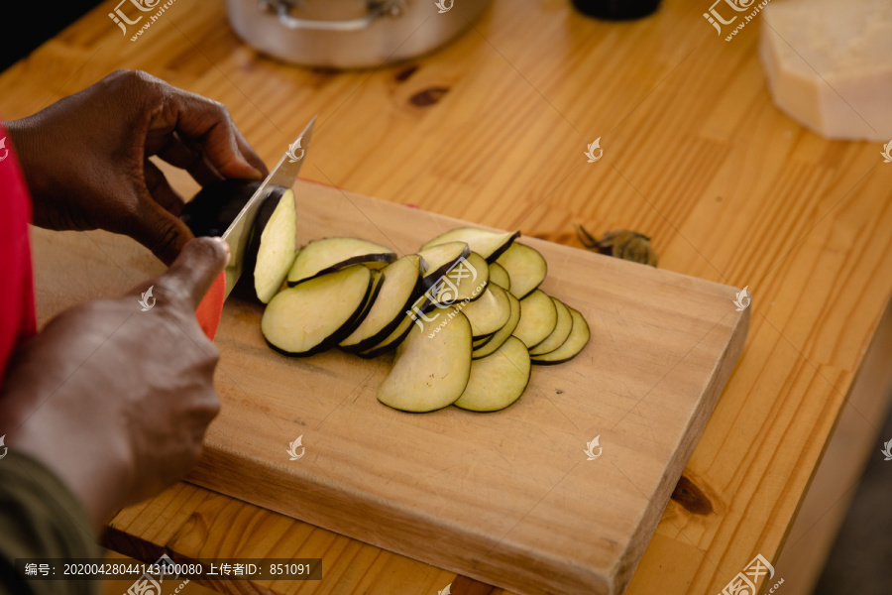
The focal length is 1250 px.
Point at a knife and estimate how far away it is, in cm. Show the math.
Pixel: (245, 229)
Edge pixels: (201, 328), (314, 116)
Size in pixels = sqrt((314 - 201)^2 + (328 - 116)^2) = 240 px
Real size ≈ 16.1 cm
Depth = focal length * real size / size in pixels = 1250 * 16.1 / 240 = 83.9 cm
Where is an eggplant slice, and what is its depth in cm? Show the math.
Pixel: (275, 243)
Edge pixels: (265, 302), (282, 188)
Size in pixels = sqrt((282 - 265)^2 + (302 - 188)^2) = 115 px
Real size ≈ 8.0 cm
Depth = focal length * real size / size in pixels = 1250 * 8.0 / 115 = 87.0 cm
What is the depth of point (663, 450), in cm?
77.6
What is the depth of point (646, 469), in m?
0.766
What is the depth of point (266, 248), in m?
0.847
